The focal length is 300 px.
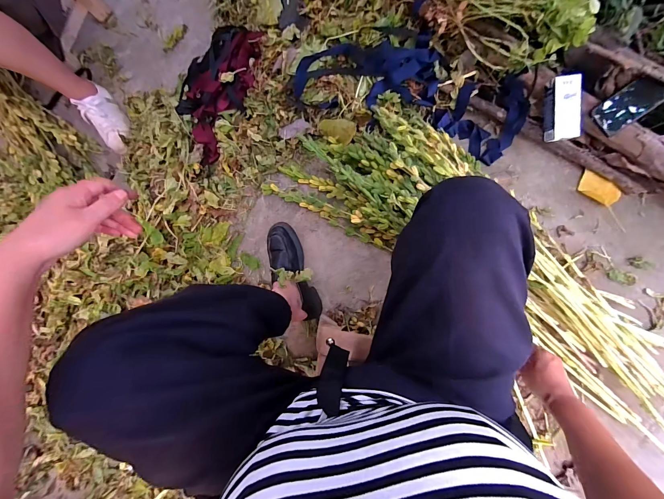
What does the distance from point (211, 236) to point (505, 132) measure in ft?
2.54

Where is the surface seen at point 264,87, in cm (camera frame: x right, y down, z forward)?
(-16.3, -38.9, 71.7)

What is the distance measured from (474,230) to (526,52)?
1.946ft

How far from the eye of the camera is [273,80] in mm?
706

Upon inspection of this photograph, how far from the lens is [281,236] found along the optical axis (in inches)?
27.18

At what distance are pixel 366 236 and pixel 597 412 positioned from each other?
0.65m

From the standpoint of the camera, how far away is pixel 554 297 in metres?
0.61

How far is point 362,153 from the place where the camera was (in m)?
0.68

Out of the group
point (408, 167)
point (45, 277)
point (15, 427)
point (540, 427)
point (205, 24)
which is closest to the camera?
point (15, 427)

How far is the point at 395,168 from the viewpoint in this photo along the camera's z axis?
0.64m

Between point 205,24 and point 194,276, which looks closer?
point 194,276

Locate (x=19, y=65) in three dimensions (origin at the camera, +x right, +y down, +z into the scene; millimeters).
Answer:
(-653, -383, 622)

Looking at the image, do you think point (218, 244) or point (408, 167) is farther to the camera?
point (218, 244)

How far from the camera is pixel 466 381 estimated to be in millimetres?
345

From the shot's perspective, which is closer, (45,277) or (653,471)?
(653,471)

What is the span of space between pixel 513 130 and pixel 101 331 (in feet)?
2.82

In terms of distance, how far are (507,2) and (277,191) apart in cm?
63.0

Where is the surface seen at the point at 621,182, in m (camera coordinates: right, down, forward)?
(0.667, -0.154, 0.686)

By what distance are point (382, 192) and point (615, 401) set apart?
63.7 centimetres

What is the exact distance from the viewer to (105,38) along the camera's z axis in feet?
2.83

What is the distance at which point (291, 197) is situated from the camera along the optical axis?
762 millimetres

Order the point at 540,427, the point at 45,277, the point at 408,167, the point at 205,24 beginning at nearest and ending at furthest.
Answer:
the point at 408,167, the point at 540,427, the point at 45,277, the point at 205,24

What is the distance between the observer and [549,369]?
1.558ft
